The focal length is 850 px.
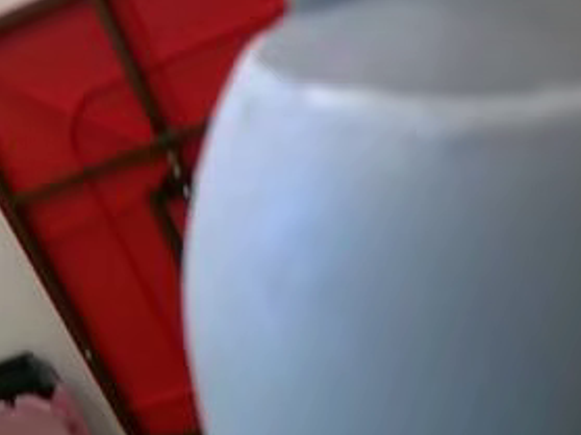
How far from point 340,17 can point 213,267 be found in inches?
0.88

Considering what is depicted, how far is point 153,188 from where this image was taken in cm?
102.8

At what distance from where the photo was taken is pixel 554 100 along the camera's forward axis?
2.21 inches

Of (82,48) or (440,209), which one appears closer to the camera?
(440,209)

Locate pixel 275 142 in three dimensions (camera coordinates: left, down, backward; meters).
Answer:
(0.001, -0.006, -0.062)

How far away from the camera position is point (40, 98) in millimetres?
1027

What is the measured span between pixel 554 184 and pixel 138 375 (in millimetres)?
1115

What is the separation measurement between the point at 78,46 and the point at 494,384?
99.9 cm

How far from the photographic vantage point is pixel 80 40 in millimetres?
993

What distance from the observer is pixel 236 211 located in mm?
63

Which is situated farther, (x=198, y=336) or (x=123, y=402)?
(x=123, y=402)

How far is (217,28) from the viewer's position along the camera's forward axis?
3.139 ft

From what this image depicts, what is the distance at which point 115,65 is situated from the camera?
0.993m

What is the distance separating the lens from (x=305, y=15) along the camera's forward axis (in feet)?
0.234

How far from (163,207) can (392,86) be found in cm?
97.8

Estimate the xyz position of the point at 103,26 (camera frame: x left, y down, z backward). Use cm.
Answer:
(21.2, -22.0, -98.0)

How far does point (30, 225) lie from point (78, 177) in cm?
9.6

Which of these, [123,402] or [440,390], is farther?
[123,402]

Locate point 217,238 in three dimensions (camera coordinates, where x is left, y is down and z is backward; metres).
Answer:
(0.005, 0.002, -0.065)

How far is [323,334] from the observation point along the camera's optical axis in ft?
0.184
